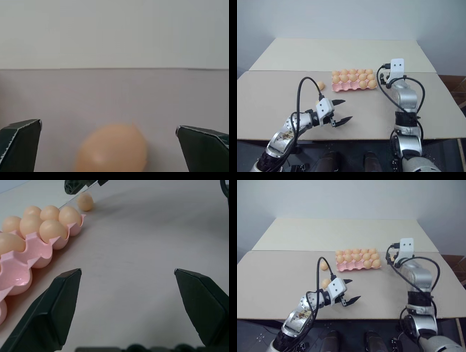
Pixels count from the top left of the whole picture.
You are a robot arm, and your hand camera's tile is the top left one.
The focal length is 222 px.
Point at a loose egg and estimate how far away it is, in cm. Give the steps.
Pixel: (111, 158)
Edge pixels: (76, 160), (146, 160)
Size in the image = 146 - 76 = 70 px
True size ~ 3.8 cm
Depth = focal length * true size / size in the image = 222 * 3.8 / 70 = 12.1 cm
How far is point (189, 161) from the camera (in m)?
0.089
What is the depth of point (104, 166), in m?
0.114
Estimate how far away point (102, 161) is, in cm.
11.4
